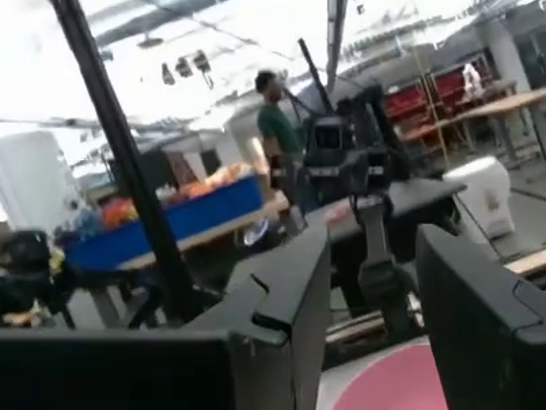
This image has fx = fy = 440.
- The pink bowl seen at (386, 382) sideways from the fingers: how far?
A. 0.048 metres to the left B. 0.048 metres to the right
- B
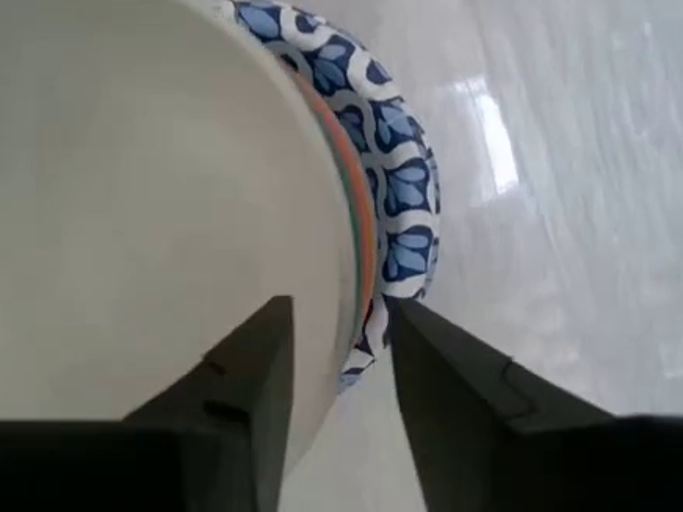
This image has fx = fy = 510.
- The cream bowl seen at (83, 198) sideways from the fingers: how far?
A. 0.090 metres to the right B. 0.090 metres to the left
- B
